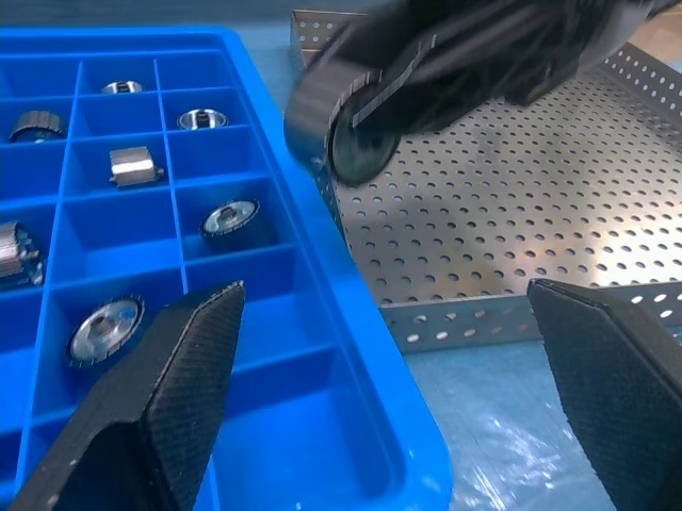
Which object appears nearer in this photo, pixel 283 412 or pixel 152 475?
pixel 152 475

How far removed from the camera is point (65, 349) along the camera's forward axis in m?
0.16

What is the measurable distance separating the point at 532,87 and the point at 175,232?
0.19 meters

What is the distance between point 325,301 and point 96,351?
0.298ft

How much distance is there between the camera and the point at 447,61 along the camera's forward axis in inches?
4.26

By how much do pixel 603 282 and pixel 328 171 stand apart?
217 millimetres

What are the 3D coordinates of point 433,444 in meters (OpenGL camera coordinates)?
(0.028, -0.058, -0.129)

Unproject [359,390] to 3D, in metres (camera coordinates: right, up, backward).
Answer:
(0.006, -0.048, -0.149)

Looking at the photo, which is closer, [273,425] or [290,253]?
[273,425]

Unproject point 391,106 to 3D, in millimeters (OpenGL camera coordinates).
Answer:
(13, 41, -115)

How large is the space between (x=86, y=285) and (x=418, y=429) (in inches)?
5.56

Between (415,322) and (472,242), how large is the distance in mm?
109

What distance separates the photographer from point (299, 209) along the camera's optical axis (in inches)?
7.53

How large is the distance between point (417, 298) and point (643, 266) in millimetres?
166

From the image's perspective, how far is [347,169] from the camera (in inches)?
5.38

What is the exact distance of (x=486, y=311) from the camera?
7.64 inches

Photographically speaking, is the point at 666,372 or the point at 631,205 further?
the point at 631,205

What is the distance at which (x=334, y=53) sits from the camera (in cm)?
12.9

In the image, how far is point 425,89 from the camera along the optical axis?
0.367ft

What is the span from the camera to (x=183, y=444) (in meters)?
0.07

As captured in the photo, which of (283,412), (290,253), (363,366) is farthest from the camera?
(290,253)

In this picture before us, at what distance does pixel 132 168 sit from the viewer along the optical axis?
228 mm

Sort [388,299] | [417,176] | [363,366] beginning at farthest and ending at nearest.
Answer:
[417,176], [388,299], [363,366]
